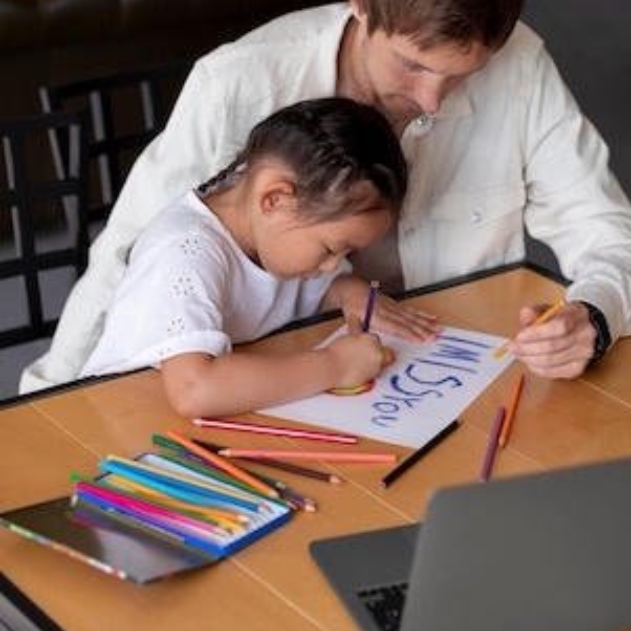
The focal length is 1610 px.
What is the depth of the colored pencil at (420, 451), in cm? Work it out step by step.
Edges: (382, 485), (458, 420)
Real size across the line of sight: about 11.6 cm
Size in pixels = sqrt((458 - 382)^2 + (485 - 420)^2) = 100 px
Distance from the camera = focal length * real size / size in pixels = 1610 * 11.6 / 100 = 186.8 cm
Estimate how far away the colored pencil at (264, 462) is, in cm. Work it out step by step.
Edges: (185, 446), (342, 478)
Real size across the line of sight: about 18.1 cm
Size in pixels = sqrt((342 - 185)^2 + (478 - 446)^2) = 160 px
Distance from the camera = focal length * real size / size in pixels = 1610 * 18.1 / 160 = 182.1 cm
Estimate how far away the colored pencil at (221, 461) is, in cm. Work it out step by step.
Edges: (166, 432), (278, 496)
Real size across the line of sight: about 14.4 cm
Size in pixels = sqrt((278 - 166)^2 + (496 - 432)^2) = 129 px
Distance from the camera = focal length * real size / size in pixels = 1610 * 14.4 / 129 = 179.7 cm
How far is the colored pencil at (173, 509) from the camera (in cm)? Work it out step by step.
Edges: (76, 485), (248, 524)
Real size across the line of sight: about 18.6 cm
Size in pixels = sqrt((248 - 76)^2 + (524 - 485)^2) = 176 px
Distance from the camera = focal length * real size / size in pixels = 1610 * 18.6 / 176 = 170.1 cm
